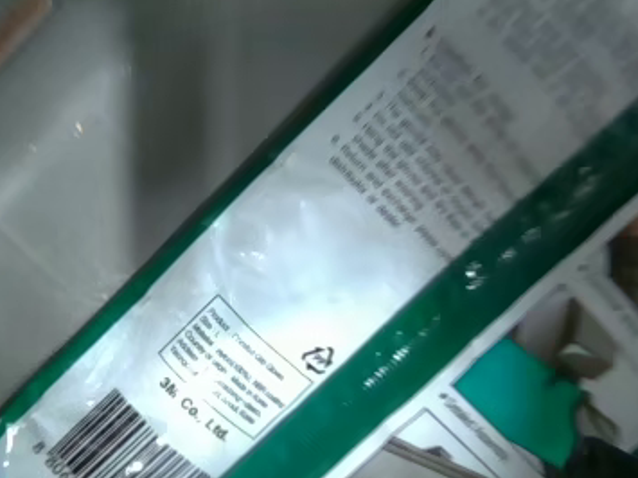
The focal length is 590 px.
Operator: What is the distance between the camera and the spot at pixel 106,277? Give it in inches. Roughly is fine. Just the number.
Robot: 6
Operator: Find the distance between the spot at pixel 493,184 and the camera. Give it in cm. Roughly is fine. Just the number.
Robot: 14
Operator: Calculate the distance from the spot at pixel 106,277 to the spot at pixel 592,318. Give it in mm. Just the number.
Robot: 123
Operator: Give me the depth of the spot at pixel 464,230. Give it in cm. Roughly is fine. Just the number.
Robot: 14
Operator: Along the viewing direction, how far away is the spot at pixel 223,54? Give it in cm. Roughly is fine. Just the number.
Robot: 13
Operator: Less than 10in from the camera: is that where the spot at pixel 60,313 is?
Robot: Yes.
